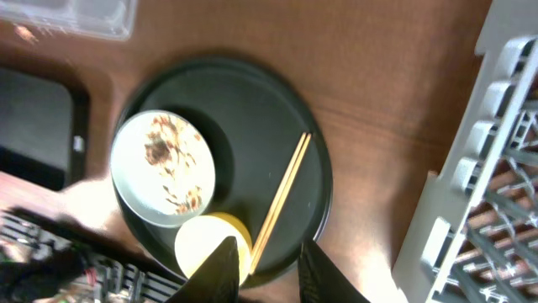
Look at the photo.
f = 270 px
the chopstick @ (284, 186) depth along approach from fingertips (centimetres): 27.5
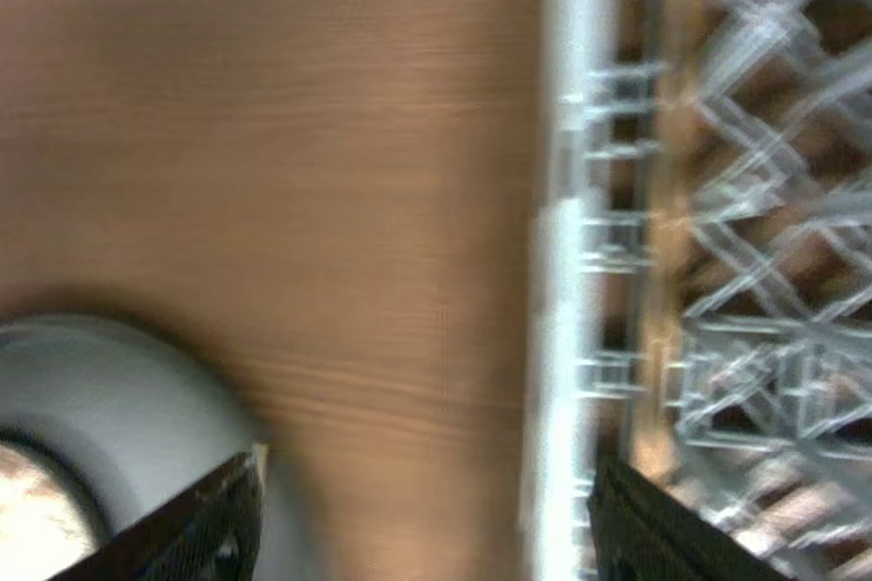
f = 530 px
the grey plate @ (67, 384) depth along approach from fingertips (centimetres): 21.8
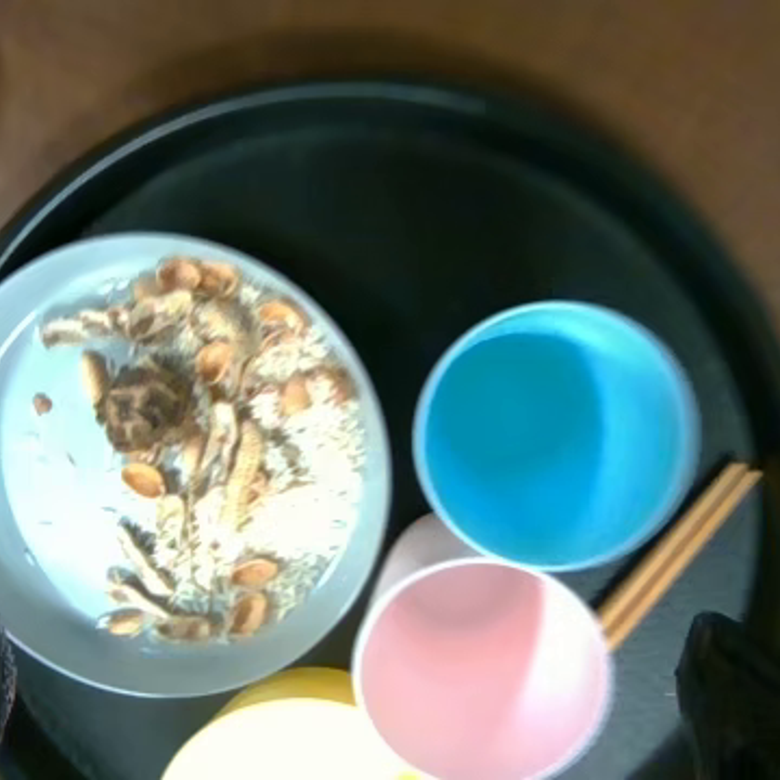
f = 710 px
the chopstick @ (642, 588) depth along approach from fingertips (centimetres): 15.6
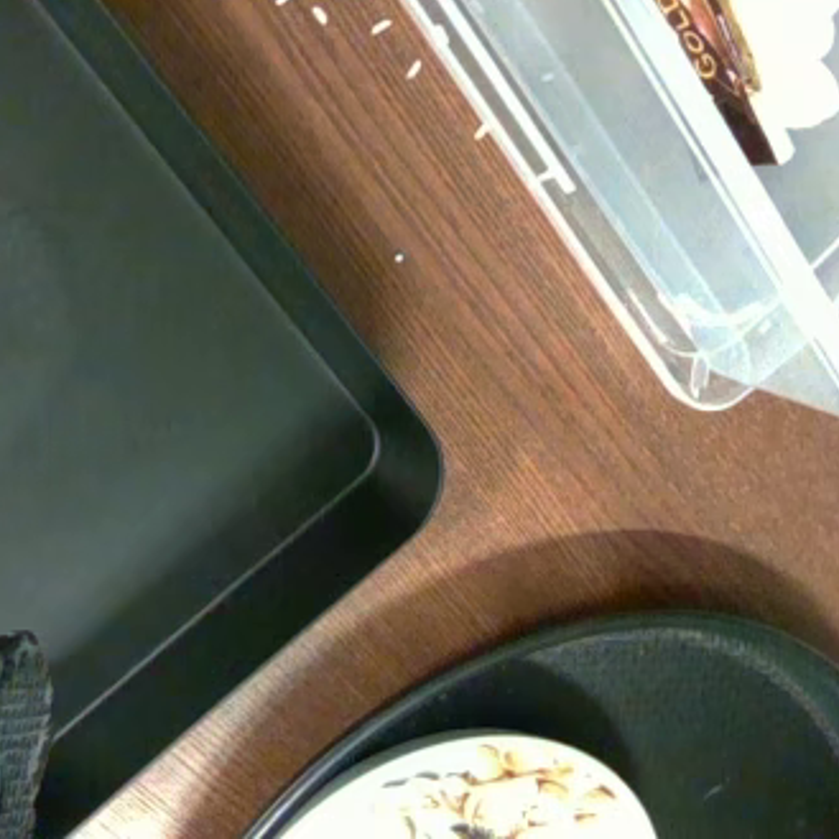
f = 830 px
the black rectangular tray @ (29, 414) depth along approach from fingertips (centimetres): 14.7
